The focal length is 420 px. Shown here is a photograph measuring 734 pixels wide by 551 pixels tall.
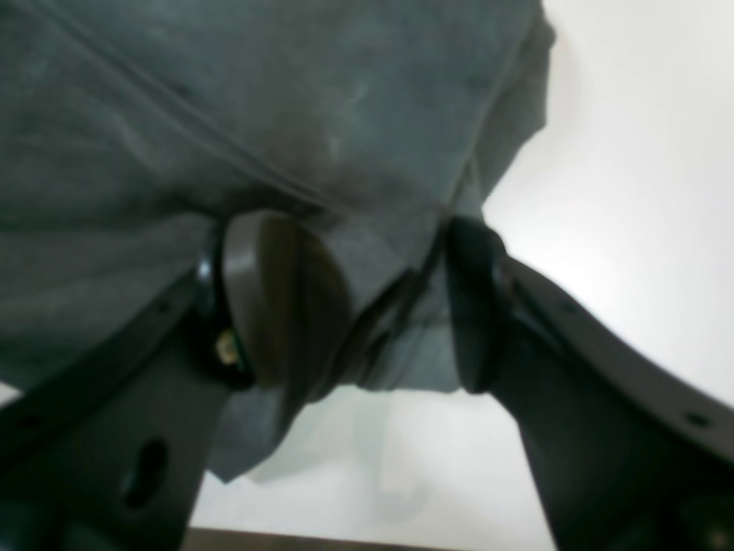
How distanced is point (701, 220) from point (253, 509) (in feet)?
0.631

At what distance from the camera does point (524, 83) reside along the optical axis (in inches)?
4.65

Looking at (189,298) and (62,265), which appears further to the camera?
(62,265)

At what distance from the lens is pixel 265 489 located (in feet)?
0.510

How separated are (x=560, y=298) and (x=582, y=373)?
0.020 meters

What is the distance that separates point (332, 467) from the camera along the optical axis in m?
0.156

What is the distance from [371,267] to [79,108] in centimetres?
8.7

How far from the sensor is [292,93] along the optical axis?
11.4 centimetres

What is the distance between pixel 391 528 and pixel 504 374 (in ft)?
0.366

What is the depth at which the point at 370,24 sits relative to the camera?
0.110m

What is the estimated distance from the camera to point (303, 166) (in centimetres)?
11.8

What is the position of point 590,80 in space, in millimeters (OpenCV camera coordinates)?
(70, -61, 130)

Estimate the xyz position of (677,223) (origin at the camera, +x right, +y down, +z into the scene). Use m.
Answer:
(0.108, -0.018, 0.144)

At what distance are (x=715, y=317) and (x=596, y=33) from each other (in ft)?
0.366

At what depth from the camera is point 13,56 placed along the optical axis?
0.105 m

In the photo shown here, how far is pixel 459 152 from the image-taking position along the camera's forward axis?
0.114m

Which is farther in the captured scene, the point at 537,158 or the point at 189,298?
the point at 537,158

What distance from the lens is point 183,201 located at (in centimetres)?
11.8

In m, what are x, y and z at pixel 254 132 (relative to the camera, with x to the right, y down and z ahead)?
(-0.030, -0.039, 0.114)

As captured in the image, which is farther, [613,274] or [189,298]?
[613,274]

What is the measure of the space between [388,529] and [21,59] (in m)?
0.191
